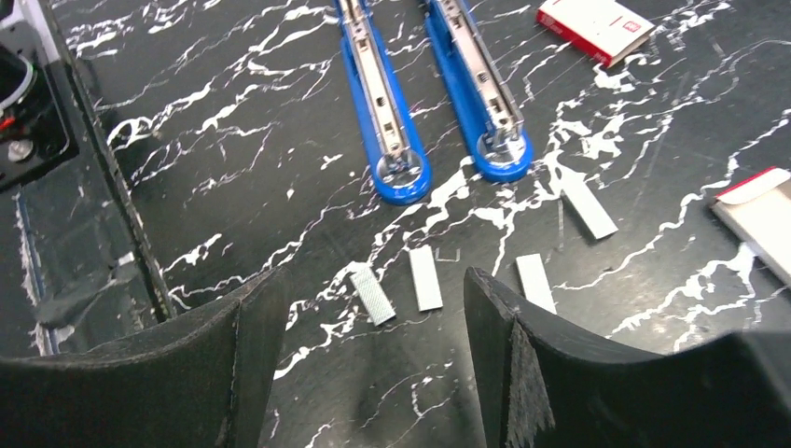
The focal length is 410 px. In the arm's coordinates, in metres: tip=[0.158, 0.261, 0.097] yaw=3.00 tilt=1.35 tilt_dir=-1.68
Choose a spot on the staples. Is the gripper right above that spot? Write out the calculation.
Staples: pixel (425, 278)
Where the gripper would land: (404, 328)
Offset right in the image ≈ 0.014 m
Offset up in the image ≈ 0.025 m
Image right, in the arm's axes = (cos(yaw), sin(yaw)) = (cos(3.00), sin(3.00)) = (-0.990, 0.141)
Image up, in the arm's axes = (-sin(yaw), cos(yaw)) = (-0.141, -0.990)
Move = offset right × image right + offset up × image up = 0.014 × (-0.990, 0.141) + 0.025 × (-0.141, -0.990) = (-0.017, -0.023) m
Target = tip + move = (0.158, 0.261) + (-0.017, -0.023) = (0.141, 0.238) m
Distance to move = √((-0.017)² + (-0.023)²) = 0.029 m
Lined up (within 0.02 m)? 0.029 ≥ 0.02, so no
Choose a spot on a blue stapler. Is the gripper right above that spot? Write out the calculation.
Blue stapler: pixel (382, 103)
Where the gripper would land: (404, 328)
Offset right in the image ≈ -0.006 m
Offset up in the image ≈ 0.134 m
Image right, in the arm's axes = (cos(yaw), sin(yaw)) = (cos(3.00), sin(3.00)) = (-0.990, 0.141)
Image up, in the arm's axes = (-sin(yaw), cos(yaw)) = (-0.141, -0.990)
Move = offset right × image right + offset up × image up = -0.006 × (-0.990, 0.141) + 0.134 × (-0.141, -0.990) = (-0.013, -0.134) m
Target = tip + move = (0.158, 0.261) + (-0.013, -0.134) = (0.145, 0.127) m
Distance to move = √((-0.013)² + (-0.134)²) = 0.135 m
Lined up (within 0.02 m)? 0.135 ≥ 0.02, so no
